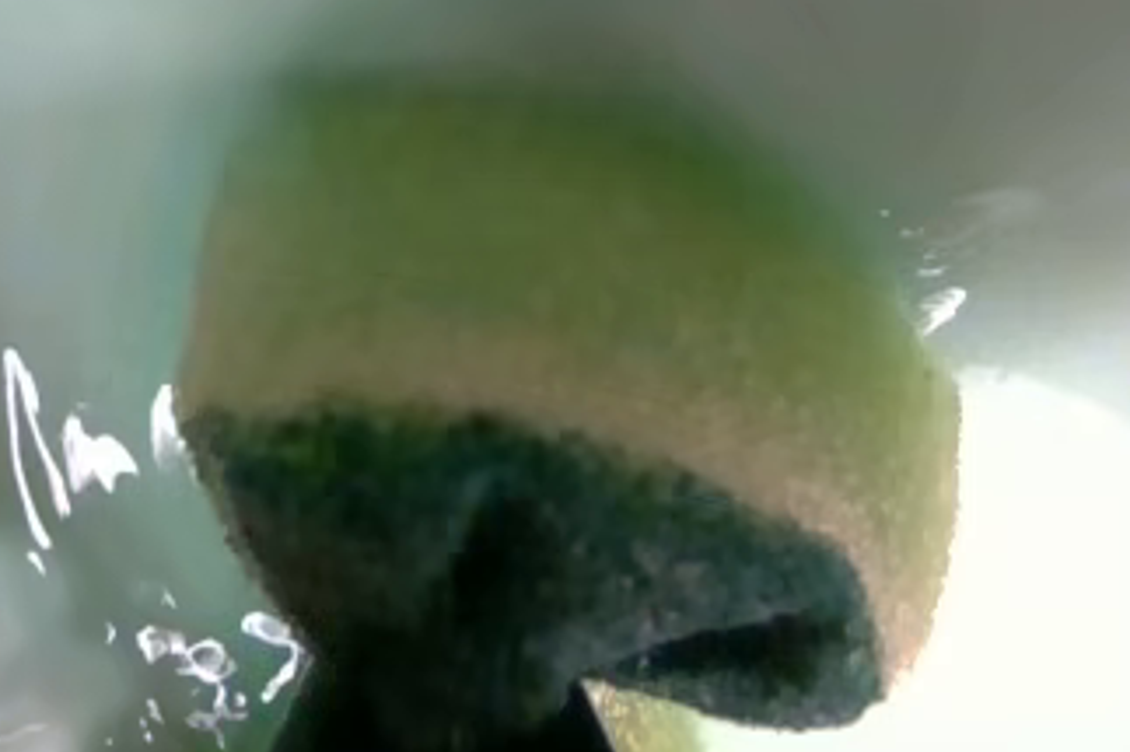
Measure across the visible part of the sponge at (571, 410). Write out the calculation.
Actual size ~ 6.0 cm
Edges: (209, 482), (923, 342)
Apparent size = sqrt((923 - 209)**2 + (482 - 342)**2) = 728 px
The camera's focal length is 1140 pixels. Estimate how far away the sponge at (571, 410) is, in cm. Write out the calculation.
Depth = focal length * actual size / apparent size = 1140 * 6.0 / 728 = 9.4 cm
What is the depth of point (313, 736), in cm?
6.9
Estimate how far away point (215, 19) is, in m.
0.077
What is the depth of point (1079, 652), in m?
0.111
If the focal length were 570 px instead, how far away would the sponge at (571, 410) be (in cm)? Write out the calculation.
Depth = focal length * actual size / apparent size = 570 * 6.0 / 728 = 4.7 cm
